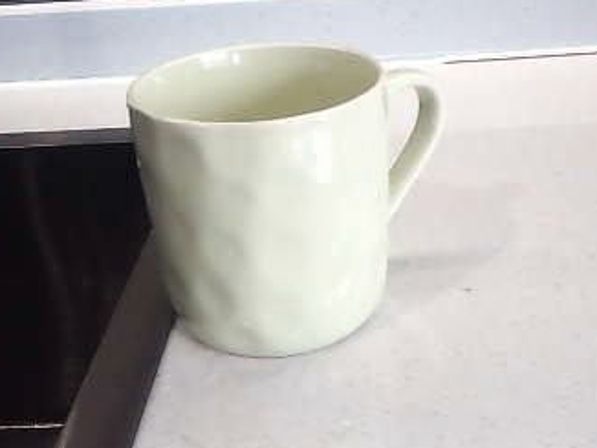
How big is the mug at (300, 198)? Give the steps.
Real size ≈ 11.8 cm
Endpoints: (273, 44), (327, 345)
Size in pixels = sqrt((327 - 273)^2 + (345 - 44)^2) = 306 px
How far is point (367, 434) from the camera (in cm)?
25.7
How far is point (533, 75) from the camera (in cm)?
55.2
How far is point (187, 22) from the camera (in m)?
0.578
